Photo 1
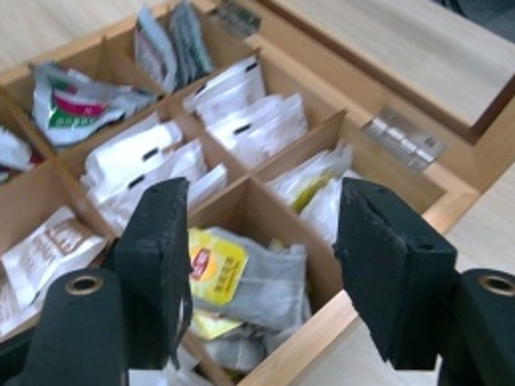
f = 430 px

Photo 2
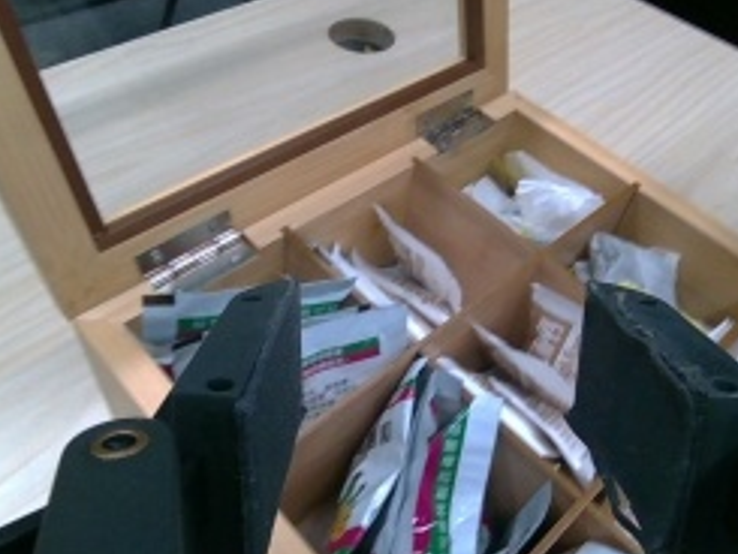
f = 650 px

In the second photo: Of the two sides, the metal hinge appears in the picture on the left.
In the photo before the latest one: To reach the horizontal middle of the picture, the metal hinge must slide left.
